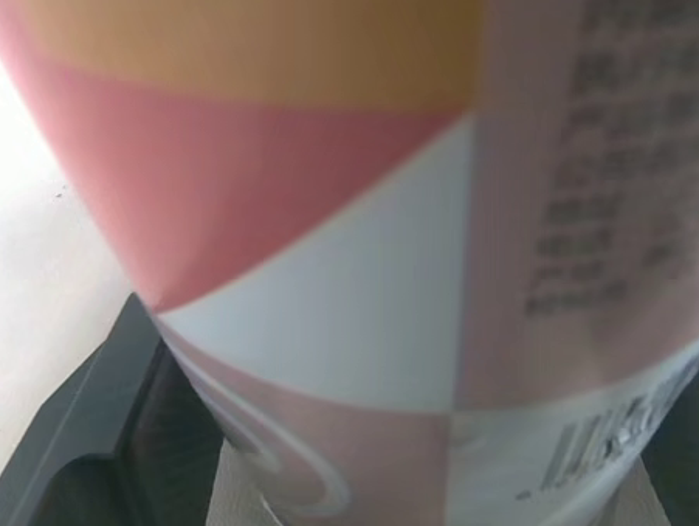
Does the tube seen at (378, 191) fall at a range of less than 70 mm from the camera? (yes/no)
yes

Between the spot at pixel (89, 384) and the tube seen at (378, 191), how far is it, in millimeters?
40 mm

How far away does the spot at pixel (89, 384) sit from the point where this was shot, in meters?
0.063 m

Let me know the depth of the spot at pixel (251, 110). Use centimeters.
3.9 cm

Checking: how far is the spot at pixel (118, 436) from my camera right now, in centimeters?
5.8 cm

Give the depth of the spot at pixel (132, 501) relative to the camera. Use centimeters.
6.0 cm

